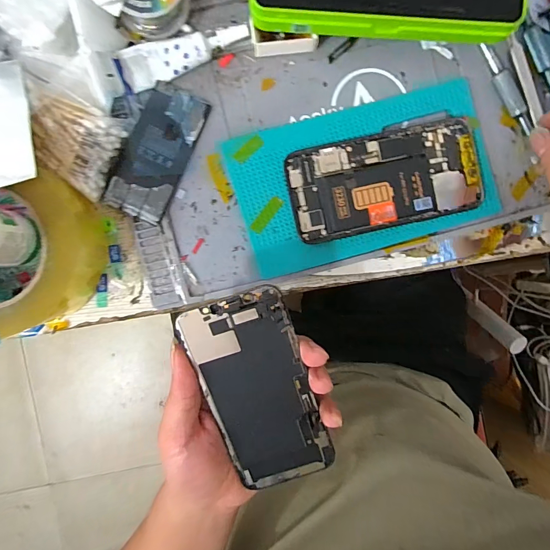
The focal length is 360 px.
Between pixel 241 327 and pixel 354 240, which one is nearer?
pixel 241 327

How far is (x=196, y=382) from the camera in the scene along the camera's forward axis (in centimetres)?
23.3

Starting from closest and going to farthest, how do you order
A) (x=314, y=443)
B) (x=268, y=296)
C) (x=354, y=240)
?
(x=268, y=296), (x=314, y=443), (x=354, y=240)

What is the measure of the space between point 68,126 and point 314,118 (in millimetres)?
179

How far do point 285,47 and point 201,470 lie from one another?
1.006ft

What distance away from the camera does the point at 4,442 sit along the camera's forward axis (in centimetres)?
104.8

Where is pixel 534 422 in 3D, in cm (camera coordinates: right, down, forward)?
(54.9, 31.2, 76.6)

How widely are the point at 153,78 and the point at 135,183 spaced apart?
0.082 metres

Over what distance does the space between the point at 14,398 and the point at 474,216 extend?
48.24 inches

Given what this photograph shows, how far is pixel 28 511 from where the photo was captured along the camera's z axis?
40.92 inches

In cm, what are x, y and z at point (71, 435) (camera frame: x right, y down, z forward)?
(-58.2, 46.0, 104.3)

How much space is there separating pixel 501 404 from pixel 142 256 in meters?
0.864

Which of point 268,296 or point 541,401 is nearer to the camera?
point 268,296

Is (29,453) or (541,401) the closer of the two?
(541,401)

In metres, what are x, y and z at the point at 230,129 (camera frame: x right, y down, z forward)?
(-0.035, -0.113, 0.279)

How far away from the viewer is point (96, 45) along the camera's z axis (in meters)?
0.251

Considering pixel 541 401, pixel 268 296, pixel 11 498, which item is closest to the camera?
pixel 268 296

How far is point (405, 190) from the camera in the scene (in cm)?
27.5

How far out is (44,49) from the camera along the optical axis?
9.55 inches

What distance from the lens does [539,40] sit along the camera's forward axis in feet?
0.910

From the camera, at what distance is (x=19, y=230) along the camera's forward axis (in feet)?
0.748

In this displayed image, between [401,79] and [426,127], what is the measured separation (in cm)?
4.5

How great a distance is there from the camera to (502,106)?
288mm
